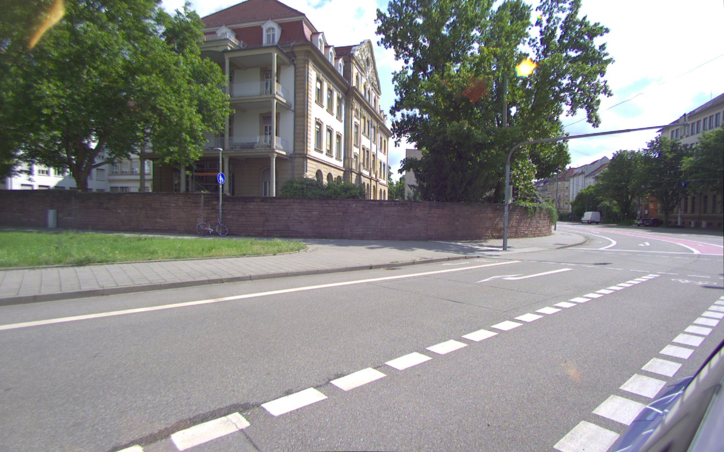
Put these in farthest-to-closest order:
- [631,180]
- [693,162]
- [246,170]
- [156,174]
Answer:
[631,180] → [693,162] → [156,174] → [246,170]

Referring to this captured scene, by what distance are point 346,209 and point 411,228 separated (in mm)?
4115

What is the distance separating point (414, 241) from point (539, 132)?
10836mm

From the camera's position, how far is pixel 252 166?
34286 millimetres

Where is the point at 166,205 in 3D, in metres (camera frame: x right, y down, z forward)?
(-10.91, -0.87, 21.40)

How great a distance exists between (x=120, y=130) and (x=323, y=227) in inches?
507

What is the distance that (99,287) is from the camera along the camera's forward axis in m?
7.26

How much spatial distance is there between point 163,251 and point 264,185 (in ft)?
78.3

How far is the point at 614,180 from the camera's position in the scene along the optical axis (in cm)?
7631

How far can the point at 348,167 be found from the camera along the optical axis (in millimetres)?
43648

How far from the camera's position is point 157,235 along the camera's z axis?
1784 cm

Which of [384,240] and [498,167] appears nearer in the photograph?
[384,240]

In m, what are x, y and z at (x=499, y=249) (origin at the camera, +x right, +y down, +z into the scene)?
(6.98, 1.31, 18.42)

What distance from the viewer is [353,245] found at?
17.3 meters

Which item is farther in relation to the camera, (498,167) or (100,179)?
(100,179)

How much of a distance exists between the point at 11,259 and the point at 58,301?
143 inches

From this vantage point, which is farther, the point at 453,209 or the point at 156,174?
the point at 156,174

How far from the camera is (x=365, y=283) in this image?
8.79 m

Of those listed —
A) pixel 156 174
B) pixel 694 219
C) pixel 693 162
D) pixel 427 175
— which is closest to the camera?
pixel 427 175

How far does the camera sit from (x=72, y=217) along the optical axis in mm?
23365

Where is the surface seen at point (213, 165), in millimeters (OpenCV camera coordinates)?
(-13562, -5075, 35322)

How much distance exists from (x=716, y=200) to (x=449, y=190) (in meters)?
66.3

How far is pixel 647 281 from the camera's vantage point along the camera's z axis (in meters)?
9.28
